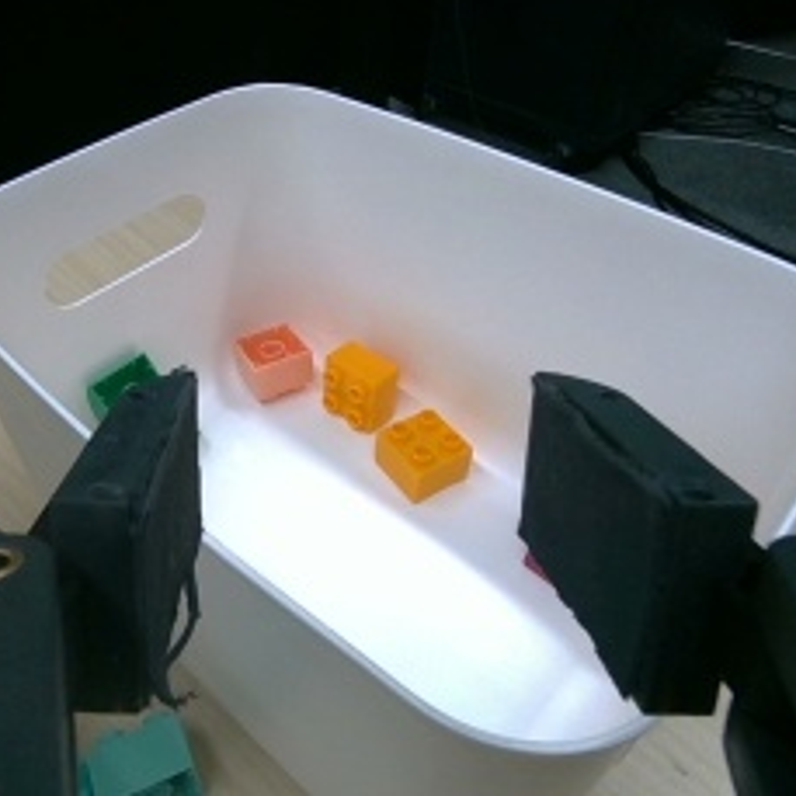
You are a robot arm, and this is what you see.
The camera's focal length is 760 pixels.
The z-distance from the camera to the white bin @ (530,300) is 30.0cm.
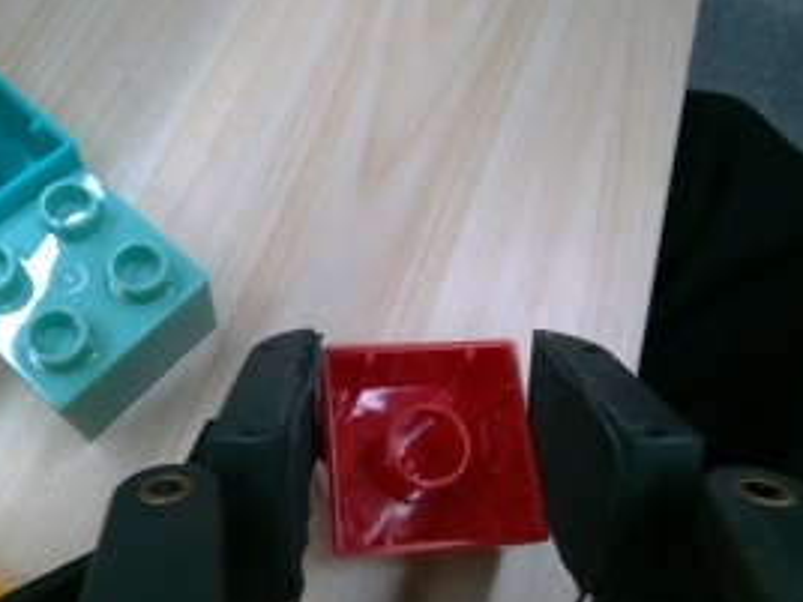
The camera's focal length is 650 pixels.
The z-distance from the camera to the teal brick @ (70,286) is 10.4cm.
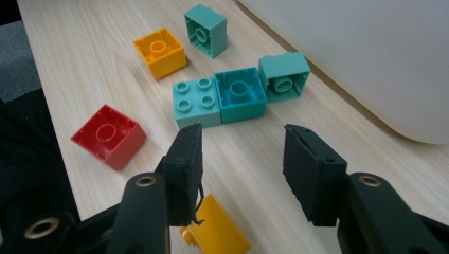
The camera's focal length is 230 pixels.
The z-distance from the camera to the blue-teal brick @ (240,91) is 16.9cm.
